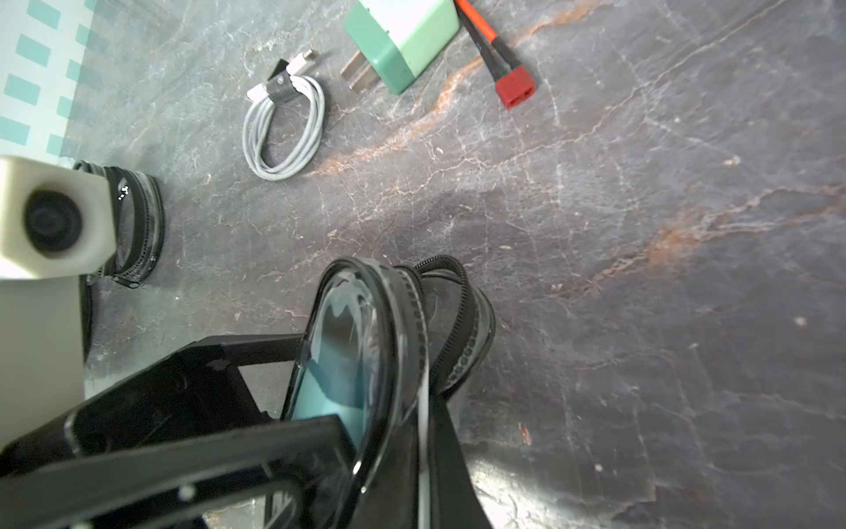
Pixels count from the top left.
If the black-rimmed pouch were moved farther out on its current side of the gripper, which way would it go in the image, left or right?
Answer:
Left.
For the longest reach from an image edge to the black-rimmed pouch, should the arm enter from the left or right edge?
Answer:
Right.
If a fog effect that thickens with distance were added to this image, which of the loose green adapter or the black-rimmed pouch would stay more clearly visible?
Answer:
The loose green adapter.
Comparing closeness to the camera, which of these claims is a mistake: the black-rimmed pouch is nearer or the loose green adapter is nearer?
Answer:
The black-rimmed pouch is nearer.
